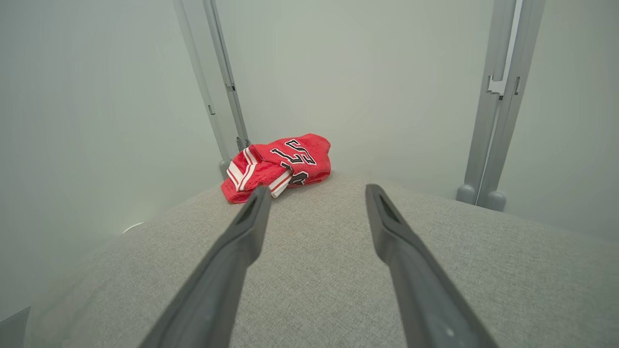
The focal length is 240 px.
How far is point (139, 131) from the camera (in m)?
0.727
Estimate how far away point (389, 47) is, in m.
0.596
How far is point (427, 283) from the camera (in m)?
0.064
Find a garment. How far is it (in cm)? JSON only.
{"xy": [278, 166], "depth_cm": 40.5}
